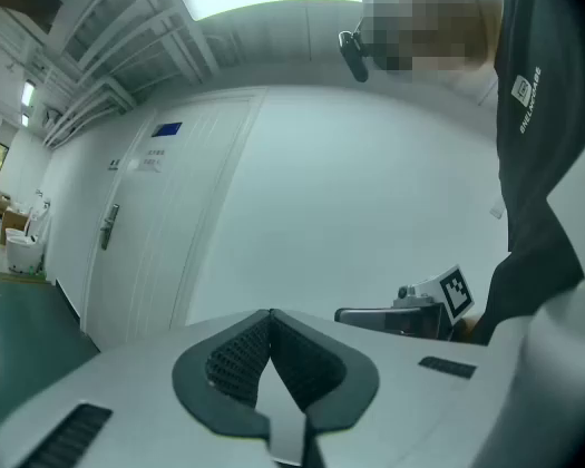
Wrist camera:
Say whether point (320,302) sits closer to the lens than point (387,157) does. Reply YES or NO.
YES
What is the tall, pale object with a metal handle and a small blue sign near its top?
A white door
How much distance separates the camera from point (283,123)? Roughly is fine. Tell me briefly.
Looks like 881 millimeters.
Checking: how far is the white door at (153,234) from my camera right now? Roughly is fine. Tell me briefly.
I'd say 796 millimeters.
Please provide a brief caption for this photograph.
Gripper view of a person in a white-walled interior
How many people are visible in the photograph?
One person is visible.
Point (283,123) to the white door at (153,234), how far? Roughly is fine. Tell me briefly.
1023 millimeters
